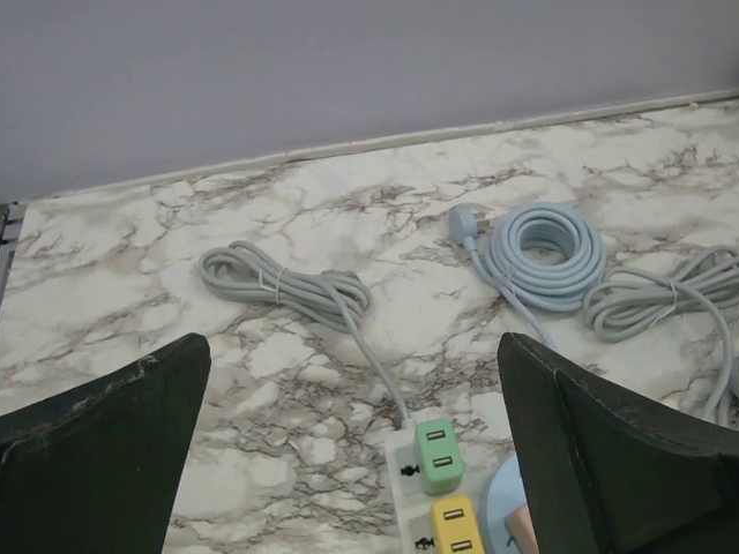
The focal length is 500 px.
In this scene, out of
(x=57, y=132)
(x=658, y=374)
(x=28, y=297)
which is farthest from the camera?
(x=57, y=132)

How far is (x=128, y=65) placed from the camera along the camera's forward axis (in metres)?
0.49

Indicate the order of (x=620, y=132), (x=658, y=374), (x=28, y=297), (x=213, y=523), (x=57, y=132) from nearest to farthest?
(x=213, y=523), (x=658, y=374), (x=28, y=297), (x=57, y=132), (x=620, y=132)

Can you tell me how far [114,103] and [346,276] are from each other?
306mm

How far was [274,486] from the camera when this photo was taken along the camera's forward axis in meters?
0.39

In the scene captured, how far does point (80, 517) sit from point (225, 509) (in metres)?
0.34

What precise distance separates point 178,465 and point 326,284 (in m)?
0.32

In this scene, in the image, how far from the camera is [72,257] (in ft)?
1.73

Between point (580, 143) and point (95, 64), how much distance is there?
539 mm

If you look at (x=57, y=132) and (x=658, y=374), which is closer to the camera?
(x=658, y=374)

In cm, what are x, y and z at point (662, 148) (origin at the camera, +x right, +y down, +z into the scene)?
(35.9, -15.8, 60.2)

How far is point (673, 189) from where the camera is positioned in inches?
22.07

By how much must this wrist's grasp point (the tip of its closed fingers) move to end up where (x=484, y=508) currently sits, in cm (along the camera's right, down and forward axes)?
(8.8, 14.8, 20.9)

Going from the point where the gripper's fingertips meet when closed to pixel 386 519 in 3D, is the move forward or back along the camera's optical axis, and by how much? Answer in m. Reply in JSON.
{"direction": "forward", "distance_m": 0.224}

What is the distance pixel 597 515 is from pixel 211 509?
1.191 feet

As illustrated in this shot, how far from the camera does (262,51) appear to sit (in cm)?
50.5

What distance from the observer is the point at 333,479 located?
1.284 feet

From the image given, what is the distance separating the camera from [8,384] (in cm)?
44.6

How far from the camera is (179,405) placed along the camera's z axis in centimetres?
12.6

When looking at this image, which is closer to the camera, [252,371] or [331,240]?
[252,371]

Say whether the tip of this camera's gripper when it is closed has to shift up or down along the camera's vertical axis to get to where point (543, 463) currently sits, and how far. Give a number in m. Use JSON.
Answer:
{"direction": "down", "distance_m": 0.022}

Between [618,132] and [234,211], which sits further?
[618,132]

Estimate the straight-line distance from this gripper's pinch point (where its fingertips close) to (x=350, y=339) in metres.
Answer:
0.32

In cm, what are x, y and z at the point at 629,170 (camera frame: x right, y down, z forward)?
(30.7, -12.6, 58.0)

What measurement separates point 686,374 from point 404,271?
272mm

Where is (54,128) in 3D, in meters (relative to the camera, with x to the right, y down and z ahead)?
(-0.329, -0.156, 0.528)

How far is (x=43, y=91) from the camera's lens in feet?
1.62
